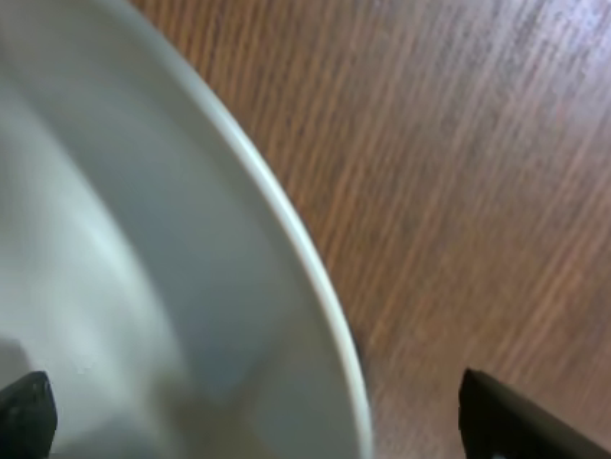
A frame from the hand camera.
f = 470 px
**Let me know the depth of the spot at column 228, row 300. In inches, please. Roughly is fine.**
4 in

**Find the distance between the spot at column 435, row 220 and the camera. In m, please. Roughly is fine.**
0.11 m

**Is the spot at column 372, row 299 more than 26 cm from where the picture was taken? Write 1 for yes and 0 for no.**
0

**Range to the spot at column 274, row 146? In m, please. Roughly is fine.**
0.10 m

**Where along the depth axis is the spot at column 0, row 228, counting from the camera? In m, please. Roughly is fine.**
0.10 m

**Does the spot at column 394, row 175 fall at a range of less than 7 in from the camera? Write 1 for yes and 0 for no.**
1

